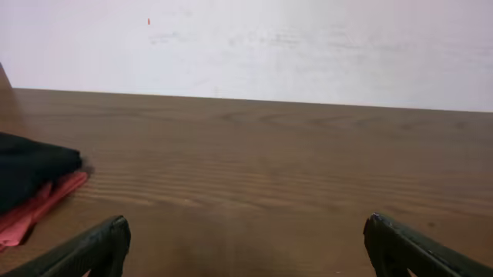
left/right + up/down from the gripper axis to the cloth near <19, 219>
Go 9.7 in left and 4.9 in down.
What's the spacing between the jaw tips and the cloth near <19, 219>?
12.0 in, roughly.
